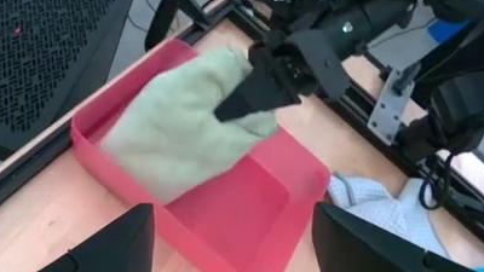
you're the gripper. is the towel at (168, 140) less than 21 inches from your fingertips? (Y/N) Answer: Y
